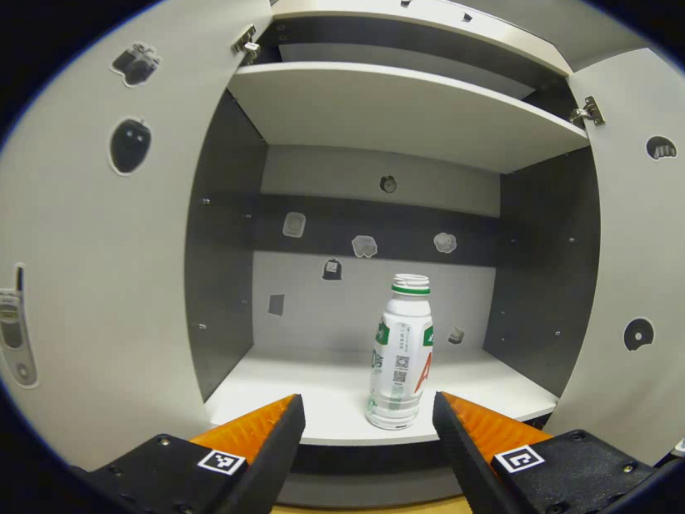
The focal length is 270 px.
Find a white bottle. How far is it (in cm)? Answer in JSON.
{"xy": [402, 352], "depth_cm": 25.4}
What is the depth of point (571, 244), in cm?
32.3
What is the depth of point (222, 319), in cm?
33.7
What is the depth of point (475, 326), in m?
0.56
